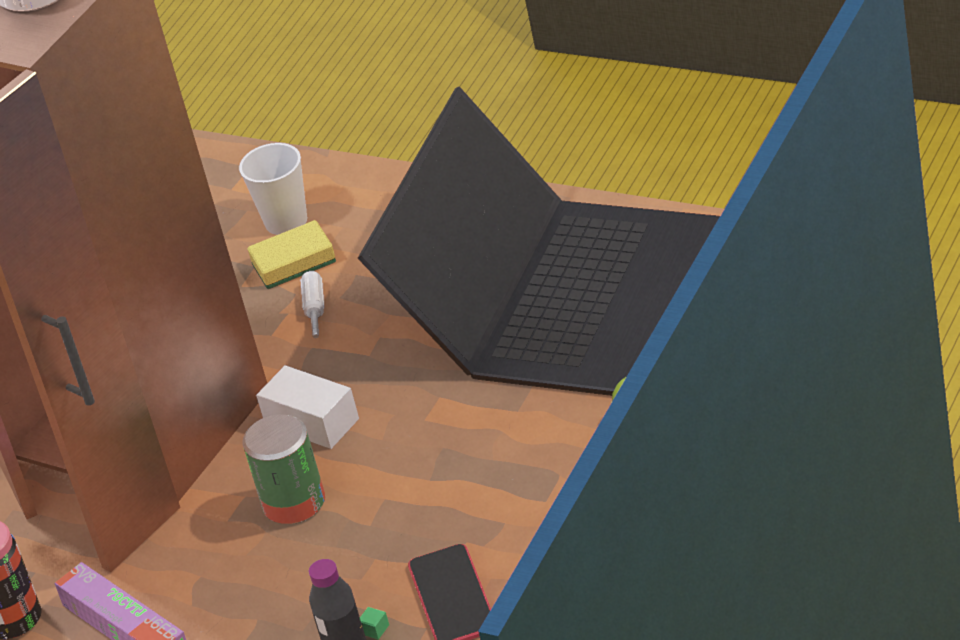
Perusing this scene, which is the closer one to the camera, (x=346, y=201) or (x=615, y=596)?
(x=615, y=596)

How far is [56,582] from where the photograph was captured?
11.557ft

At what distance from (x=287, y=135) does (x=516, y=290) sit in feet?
5.291

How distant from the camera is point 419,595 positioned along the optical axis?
345.0 centimetres

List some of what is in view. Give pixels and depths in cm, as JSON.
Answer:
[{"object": "cube", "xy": [374, 622], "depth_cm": 340.8}, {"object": "screwdriver", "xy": [312, 299], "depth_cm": 384.2}]

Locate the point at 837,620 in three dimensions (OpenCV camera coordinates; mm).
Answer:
(420, 353, 3686)

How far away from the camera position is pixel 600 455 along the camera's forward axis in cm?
295.9

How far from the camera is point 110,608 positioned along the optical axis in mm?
3476

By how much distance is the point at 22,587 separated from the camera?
3.487m

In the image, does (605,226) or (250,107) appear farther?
(250,107)

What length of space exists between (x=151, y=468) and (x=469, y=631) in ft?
1.431

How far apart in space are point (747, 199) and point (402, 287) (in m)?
0.594

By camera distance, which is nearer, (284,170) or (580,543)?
(580,543)

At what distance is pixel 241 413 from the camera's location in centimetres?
372.3

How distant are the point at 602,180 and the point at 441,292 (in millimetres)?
1426

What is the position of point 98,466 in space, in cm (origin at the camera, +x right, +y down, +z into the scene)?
(-42.5, 16.3, 349.6)

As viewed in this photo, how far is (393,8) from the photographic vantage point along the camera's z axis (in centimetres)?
558.2

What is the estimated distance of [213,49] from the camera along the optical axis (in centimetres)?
558.4
